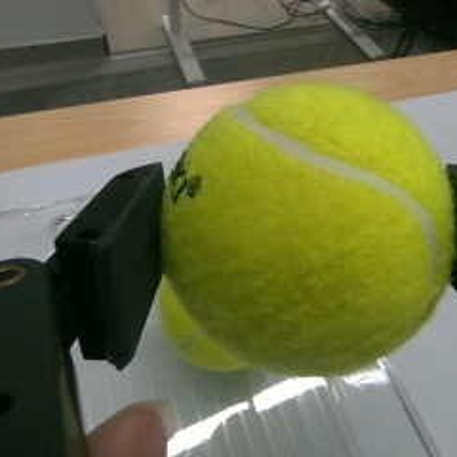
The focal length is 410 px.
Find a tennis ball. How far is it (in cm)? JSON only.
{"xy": [307, 231], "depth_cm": 8.0}
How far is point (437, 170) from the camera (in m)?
0.092
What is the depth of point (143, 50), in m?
1.670
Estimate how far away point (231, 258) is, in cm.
8.4
